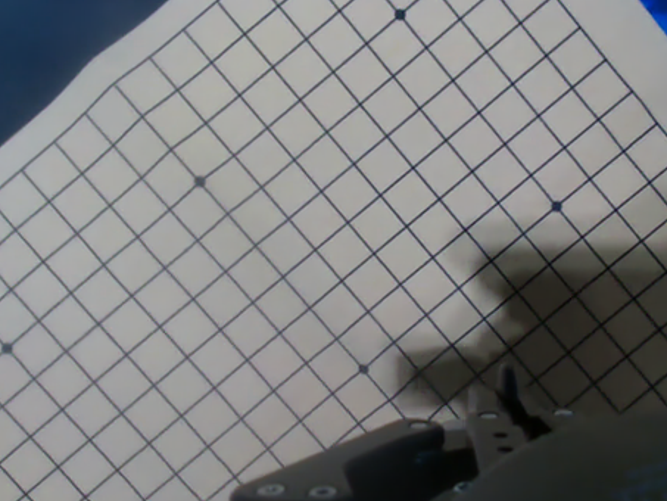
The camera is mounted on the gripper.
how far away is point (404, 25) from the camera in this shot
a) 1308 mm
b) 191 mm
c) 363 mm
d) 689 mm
c

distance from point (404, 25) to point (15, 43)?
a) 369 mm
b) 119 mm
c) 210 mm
c

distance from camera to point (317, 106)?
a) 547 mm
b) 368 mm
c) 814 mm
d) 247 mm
b

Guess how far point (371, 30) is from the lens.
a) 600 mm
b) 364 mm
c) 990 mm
b

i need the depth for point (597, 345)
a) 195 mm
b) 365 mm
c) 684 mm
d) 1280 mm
b

